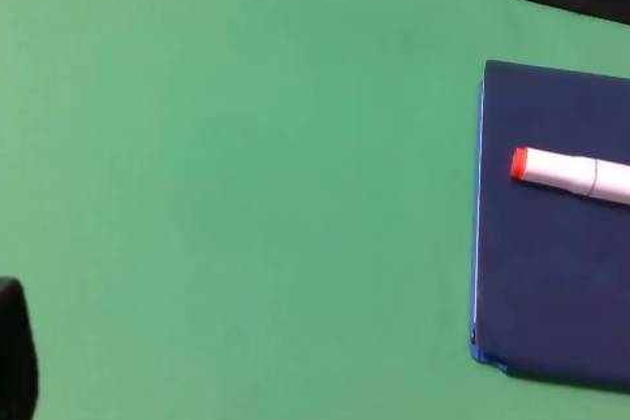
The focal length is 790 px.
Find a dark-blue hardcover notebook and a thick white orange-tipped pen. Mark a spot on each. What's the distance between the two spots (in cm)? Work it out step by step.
Dark-blue hardcover notebook: pixel (582, 286), depth ≈ 36.3 cm
Thick white orange-tipped pen: pixel (594, 178), depth ≈ 37.7 cm
Offset in the image plane ≈ 4.9 cm
Depth offset = 37.7 - 36.3 = 1.4 cm
Distance = sqrt(offset in the image plane^2 + depth offset^2) = sqrt(4.9^2 + 1.4^2) = 5.1 cm
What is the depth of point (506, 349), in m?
0.349
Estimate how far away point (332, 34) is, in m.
0.446
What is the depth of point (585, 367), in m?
0.345
